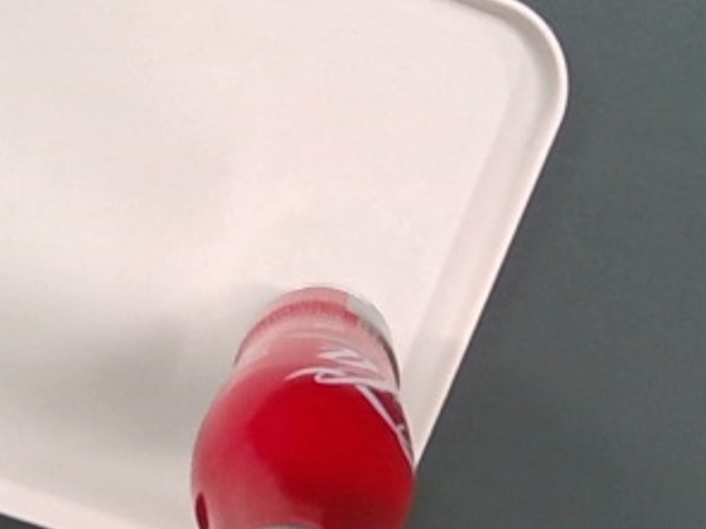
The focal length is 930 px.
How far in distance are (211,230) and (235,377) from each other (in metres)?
0.15

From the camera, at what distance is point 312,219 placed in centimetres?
35.5

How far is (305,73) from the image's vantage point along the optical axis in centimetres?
34.2

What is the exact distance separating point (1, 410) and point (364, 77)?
0.20 metres

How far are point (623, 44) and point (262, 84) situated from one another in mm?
132

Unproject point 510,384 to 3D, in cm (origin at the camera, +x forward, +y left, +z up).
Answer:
(37.4, -6.4, -4.9)

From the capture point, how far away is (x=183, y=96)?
1.127 ft

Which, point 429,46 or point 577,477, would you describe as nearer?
point 429,46

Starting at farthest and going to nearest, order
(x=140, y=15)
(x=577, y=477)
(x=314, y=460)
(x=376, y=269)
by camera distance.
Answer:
1. (x=577, y=477)
2. (x=376, y=269)
3. (x=140, y=15)
4. (x=314, y=460)

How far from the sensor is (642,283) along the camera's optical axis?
0.36 m

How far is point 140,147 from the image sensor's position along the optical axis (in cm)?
34.8

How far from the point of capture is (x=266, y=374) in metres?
0.20

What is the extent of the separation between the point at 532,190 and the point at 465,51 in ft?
0.19

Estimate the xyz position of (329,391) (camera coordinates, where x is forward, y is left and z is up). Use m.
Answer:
(0.196, 0.005, -0.027)

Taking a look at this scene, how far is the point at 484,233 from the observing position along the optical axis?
1.167ft

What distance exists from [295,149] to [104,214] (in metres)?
0.08

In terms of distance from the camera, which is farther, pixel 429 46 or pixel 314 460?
pixel 429 46

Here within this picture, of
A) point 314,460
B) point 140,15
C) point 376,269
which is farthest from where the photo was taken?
point 376,269

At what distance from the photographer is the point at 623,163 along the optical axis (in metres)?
0.35

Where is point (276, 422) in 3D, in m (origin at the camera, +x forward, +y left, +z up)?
(0.189, 0.016, -0.033)

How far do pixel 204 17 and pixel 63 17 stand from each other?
52mm

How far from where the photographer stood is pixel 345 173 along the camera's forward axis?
1.151ft
